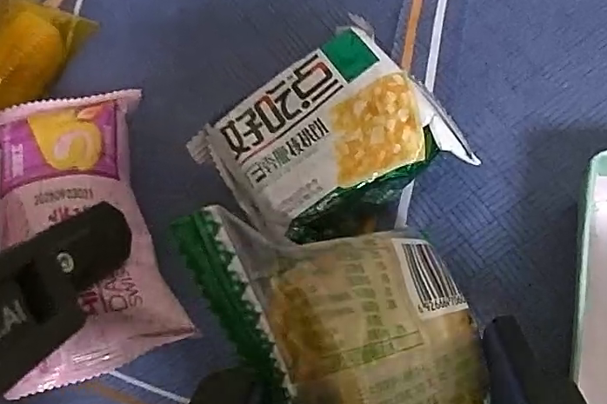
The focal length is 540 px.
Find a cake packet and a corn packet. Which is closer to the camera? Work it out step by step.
Cake packet: at (330, 136), depth ≈ 15.5 cm
Corn packet: at (22, 43), depth ≈ 21.0 cm
Comparison: 15.5 < 21.0
Closer: cake packet
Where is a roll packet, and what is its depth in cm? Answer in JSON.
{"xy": [60, 152], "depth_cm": 14.7}
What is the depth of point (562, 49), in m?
0.17
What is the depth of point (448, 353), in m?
0.11
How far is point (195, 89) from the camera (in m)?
0.20
